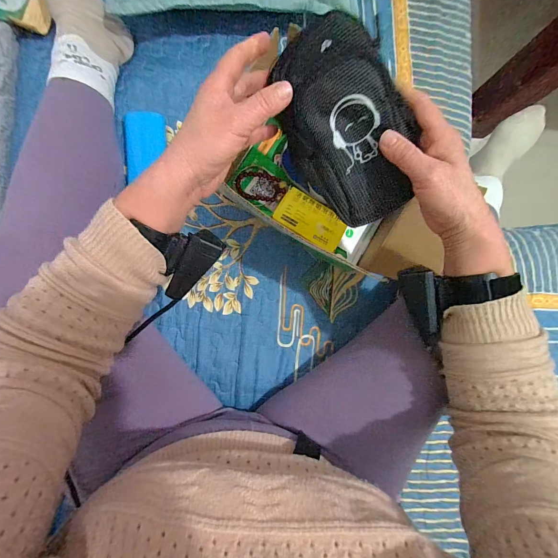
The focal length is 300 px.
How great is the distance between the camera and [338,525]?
209 millimetres

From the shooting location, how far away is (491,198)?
538 millimetres

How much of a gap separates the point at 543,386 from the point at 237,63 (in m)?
0.393

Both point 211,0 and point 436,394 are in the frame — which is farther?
point 211,0

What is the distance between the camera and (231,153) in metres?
0.245

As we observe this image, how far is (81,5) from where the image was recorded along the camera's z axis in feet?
1.319

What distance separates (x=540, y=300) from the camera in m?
0.506

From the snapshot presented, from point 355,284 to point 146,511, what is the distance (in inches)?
15.20

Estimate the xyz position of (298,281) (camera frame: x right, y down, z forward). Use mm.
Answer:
(31, 4, 477)

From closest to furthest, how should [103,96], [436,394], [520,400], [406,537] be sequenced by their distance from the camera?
[406,537]
[520,400]
[436,394]
[103,96]

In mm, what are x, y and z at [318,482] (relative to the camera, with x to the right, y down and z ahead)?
(32, 166, 243)

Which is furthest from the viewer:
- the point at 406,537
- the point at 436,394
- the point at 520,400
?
the point at 436,394

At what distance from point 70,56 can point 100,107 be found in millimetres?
81

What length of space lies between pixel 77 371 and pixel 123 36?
50.8 centimetres

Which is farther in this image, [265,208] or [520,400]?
[265,208]

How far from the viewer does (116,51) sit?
45.7cm

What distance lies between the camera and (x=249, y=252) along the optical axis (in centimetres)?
47.0

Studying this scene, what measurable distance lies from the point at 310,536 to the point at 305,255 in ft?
1.144

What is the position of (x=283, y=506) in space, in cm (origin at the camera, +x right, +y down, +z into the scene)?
(0.3, 17.0, 22.2)

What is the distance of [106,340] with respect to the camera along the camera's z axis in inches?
10.25

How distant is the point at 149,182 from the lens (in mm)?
235

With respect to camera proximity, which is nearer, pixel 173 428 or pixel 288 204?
pixel 173 428

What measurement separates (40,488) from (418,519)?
1.765 ft
